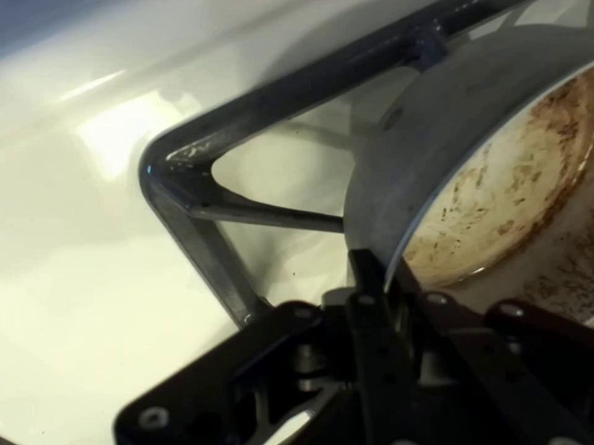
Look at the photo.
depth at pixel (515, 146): 20.7 cm
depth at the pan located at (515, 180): 21.8 cm
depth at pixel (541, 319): 11.6 cm
